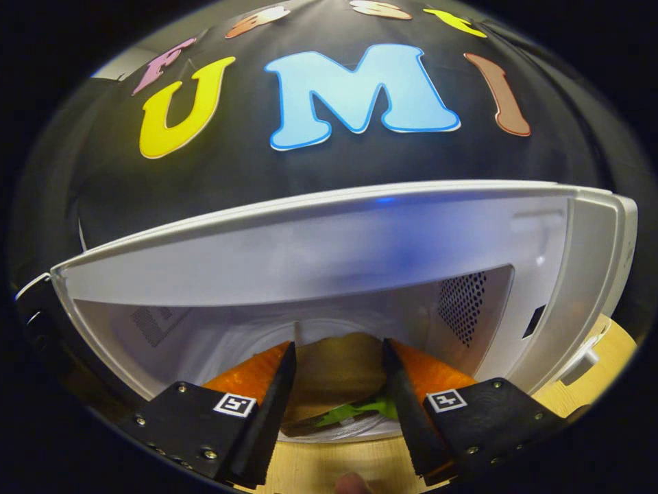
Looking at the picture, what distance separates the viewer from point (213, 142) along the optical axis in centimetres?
35.3

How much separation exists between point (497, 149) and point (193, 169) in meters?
0.612

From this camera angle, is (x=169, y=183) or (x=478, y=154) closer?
(x=478, y=154)

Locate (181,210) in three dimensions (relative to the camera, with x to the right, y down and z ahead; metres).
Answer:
(-0.314, -0.091, 0.401)

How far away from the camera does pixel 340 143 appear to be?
13.23 inches

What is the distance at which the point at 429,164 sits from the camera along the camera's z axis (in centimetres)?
33.3

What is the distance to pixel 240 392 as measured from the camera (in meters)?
0.077

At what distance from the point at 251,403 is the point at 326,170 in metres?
0.360

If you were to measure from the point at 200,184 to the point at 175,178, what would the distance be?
8.0 centimetres

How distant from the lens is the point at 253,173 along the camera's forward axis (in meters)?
0.365

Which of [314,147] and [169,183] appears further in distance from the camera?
[169,183]

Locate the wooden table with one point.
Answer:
(332, 470)

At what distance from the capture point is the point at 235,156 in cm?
35.9

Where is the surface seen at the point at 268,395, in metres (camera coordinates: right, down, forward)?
(-0.028, 0.076, 0.078)

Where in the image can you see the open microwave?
(332, 261)

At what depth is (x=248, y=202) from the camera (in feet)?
1.249

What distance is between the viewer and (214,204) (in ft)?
1.279

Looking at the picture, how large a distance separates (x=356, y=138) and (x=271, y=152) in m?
0.147
